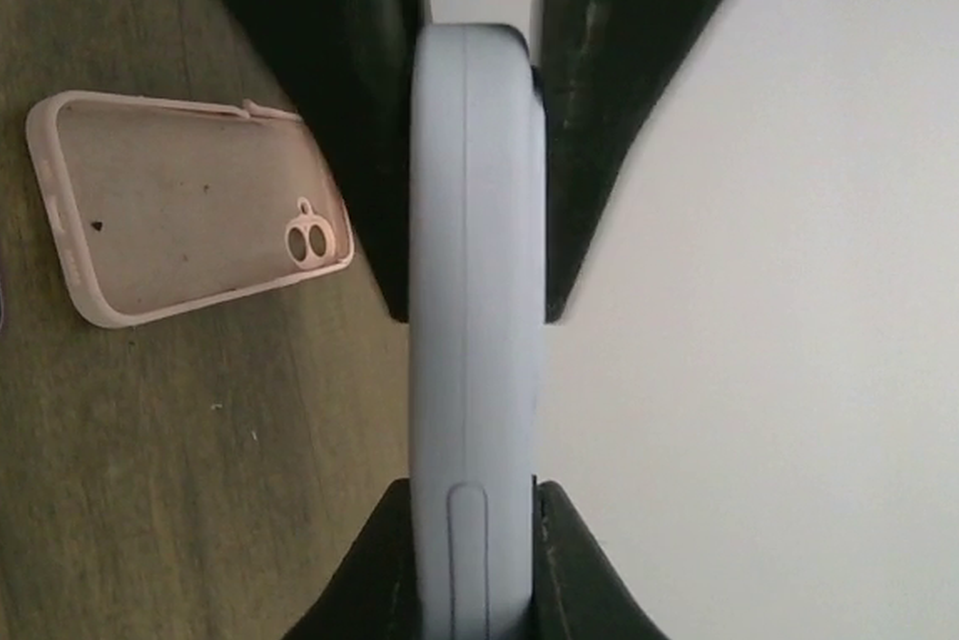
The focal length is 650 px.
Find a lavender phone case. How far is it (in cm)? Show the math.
Location: (475, 370)
Edges: (410, 355), (540, 355)
Apparent size = 540 - 410 = 130 px
Actual size ≈ 1.2 cm
Distance = focal length × actual size / apparent size = 650 × 1.2 / 130 = 6.0 cm
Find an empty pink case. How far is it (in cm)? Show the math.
Location: (182, 228)
Edges: (166, 101), (220, 301)
Apparent size = √((220 - 166)² + (301 - 101)²) = 207 px
Actual size ≈ 7.6 cm
Distance = focal length × actual size / apparent size = 650 × 7.6 / 207 = 23.9 cm
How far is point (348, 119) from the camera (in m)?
0.065
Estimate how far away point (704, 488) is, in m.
0.499
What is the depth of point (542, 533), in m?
0.073
